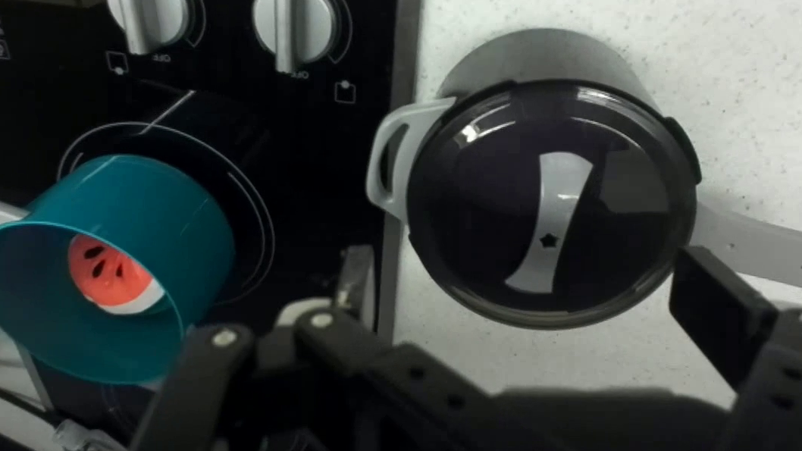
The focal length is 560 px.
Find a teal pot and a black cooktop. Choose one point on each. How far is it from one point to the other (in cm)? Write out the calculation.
Teal pot: at (145, 208), depth ≈ 29.0 cm
Black cooktop: at (2, 117), depth ≈ 32.8 cm
Offset in the image plane ≈ 11.6 cm
Depth offset = 32.8 - 29.0 = 3.8 cm
Distance = sqrt(offset in the image plane^2 + depth offset^2) = sqrt(11.6^2 + 3.8^2) = 12.2 cm
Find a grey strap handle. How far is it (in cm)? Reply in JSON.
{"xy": [562, 204], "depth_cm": 20.3}
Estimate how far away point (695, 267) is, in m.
0.145
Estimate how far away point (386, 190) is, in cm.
24.2
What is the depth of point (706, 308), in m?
0.140
